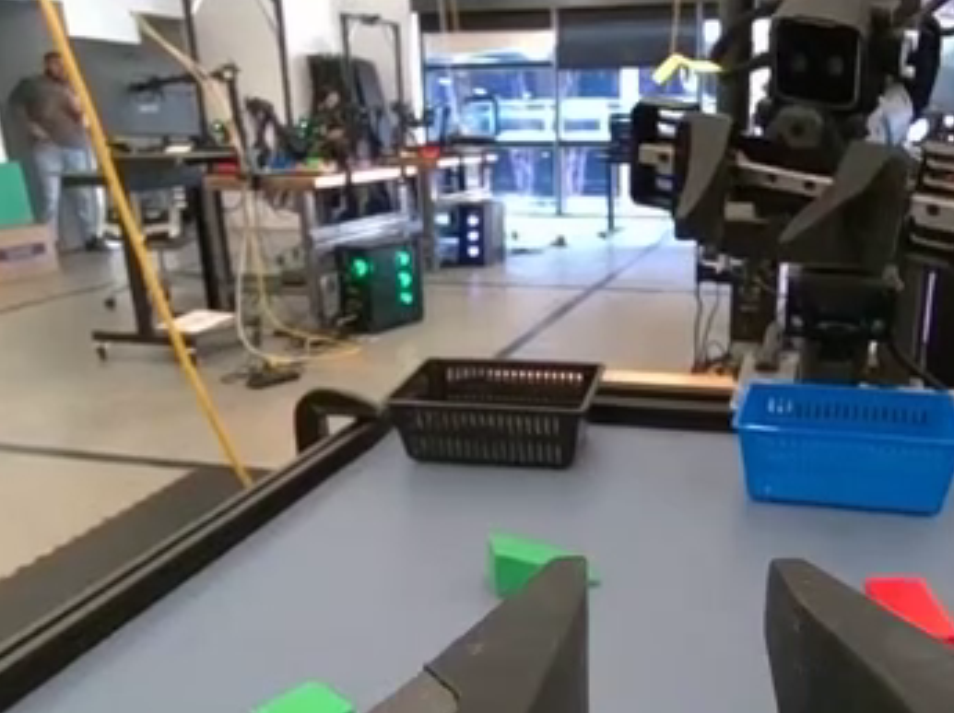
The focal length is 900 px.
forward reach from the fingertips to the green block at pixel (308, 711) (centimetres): 20
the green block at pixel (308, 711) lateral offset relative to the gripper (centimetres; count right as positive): -13
